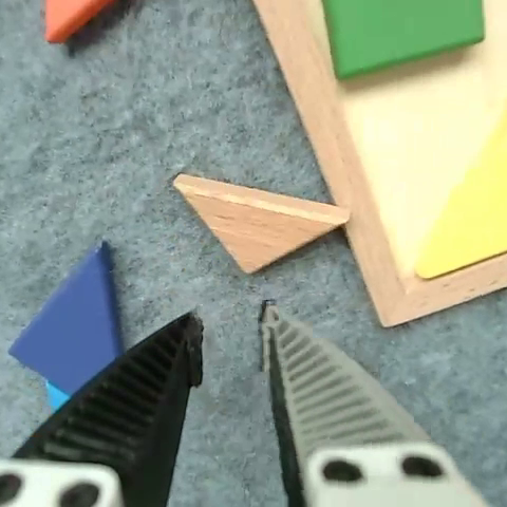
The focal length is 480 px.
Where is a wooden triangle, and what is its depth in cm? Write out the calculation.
Position in the image: (260, 222)
Edges: (246, 271), (263, 190)
Apparent size = sqrt((263 - 246)^2 + (271 - 190)^2) = 83 px
Actual size ≈ 2.5 cm
Distance from the camera = focal length * actual size / apparent size = 480 * 2.5 / 83 = 14.5 cm
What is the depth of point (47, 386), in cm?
16.5
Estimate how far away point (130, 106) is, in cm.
13.3
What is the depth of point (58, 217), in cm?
14.4
